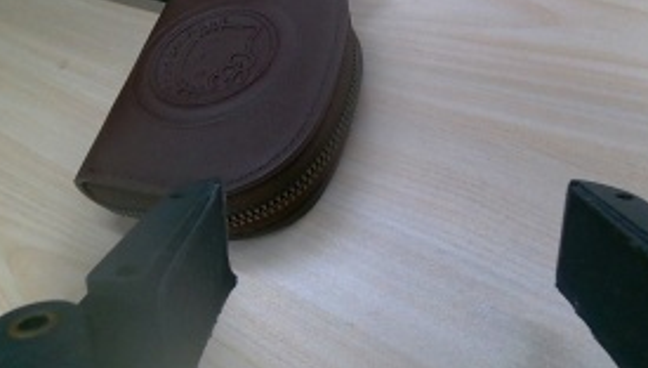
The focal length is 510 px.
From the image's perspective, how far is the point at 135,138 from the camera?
0.562ft

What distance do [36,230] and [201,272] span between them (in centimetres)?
14.5

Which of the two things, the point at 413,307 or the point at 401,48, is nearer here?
the point at 413,307

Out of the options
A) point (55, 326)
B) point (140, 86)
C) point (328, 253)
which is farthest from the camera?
point (140, 86)

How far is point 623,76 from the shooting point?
16.5cm

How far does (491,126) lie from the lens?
0.169m

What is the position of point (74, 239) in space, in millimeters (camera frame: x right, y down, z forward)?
(-92, 20, 192)

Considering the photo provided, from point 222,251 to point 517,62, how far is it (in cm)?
13.3

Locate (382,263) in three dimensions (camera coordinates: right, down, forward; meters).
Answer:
(0.018, 0.024, 0.155)

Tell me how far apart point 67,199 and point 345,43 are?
0.124 m

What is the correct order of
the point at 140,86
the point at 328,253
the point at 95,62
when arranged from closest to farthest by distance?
the point at 328,253 → the point at 140,86 → the point at 95,62

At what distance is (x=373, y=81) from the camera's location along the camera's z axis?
0.634ft

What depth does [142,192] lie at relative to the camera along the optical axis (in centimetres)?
16.1

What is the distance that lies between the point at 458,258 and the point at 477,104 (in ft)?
0.188

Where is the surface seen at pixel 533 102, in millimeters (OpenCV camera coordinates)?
(71, -27, 169)

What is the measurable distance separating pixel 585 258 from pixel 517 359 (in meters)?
0.054

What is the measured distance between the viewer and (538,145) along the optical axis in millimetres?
161

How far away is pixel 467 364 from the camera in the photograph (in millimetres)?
134

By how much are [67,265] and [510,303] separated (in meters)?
0.151

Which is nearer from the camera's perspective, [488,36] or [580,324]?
[580,324]

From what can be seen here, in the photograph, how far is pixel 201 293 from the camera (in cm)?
8.6

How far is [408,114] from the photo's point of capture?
181 mm

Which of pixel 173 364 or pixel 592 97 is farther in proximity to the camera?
pixel 592 97
